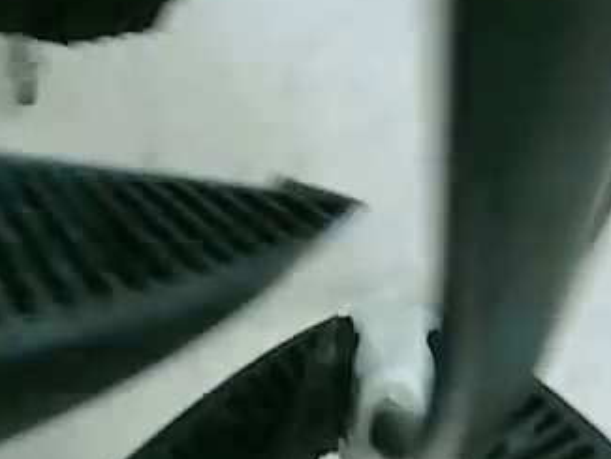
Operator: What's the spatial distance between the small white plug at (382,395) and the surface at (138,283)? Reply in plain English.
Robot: The small white plug at (382,395) and the surface at (138,283) sit about 56 mm from each other.
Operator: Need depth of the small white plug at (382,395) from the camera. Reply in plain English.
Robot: From where the picture was taken, the small white plug at (382,395) is about 120 mm away.
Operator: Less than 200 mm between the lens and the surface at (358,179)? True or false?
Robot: false
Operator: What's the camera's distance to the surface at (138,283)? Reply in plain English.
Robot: The surface at (138,283) appears at a camera distance of 73 mm.
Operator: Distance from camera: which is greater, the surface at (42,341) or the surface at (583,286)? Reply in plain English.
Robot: Out of the surface at (42,341) and the surface at (583,286), the one further from the camera is the surface at (583,286).
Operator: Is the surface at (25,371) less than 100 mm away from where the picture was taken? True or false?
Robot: true
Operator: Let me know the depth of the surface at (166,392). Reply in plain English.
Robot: Seen from the camera, the surface at (166,392) lies at a depth of 242 mm.
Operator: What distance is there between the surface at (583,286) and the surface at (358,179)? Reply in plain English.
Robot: The direct distance between the surface at (583,286) and the surface at (358,179) works out to 73 mm.
